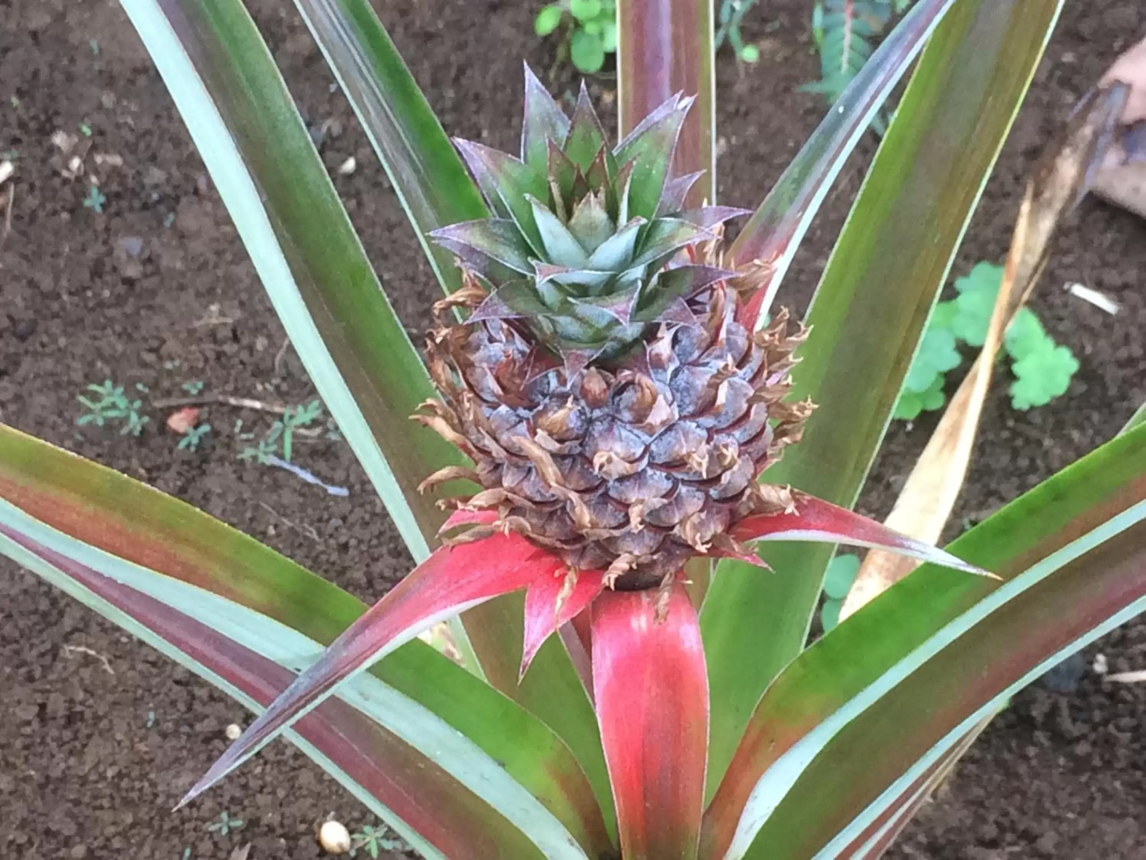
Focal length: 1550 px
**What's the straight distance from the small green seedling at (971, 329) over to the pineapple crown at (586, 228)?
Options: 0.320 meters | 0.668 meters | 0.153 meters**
0.320 meters

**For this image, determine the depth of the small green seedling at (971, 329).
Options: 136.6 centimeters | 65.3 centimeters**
65.3 centimeters

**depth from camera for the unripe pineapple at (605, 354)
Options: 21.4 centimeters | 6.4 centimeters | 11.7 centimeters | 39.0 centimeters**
39.0 centimeters

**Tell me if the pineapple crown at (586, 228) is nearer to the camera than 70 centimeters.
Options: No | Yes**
Yes

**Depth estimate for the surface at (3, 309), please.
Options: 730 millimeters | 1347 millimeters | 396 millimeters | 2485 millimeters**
730 millimeters

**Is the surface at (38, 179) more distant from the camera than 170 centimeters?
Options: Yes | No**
No

